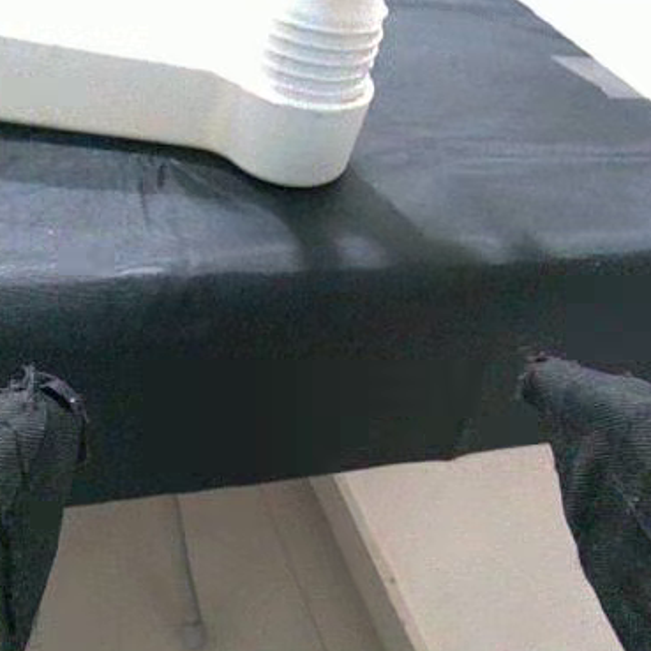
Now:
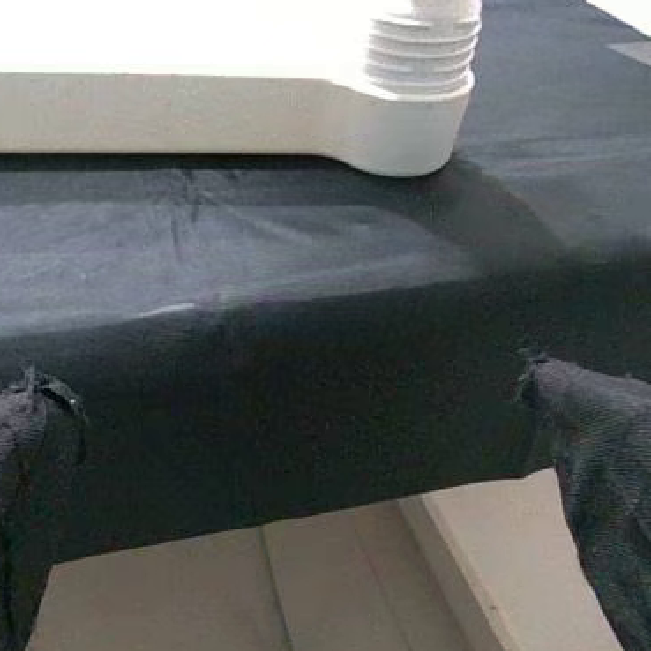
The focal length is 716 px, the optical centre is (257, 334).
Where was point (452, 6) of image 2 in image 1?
moved
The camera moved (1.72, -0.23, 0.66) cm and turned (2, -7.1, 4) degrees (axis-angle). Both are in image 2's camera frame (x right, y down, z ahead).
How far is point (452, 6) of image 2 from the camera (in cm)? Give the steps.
Match in image 1: it moved, so can't triangulate
Depth by eye ~ 25.2 cm
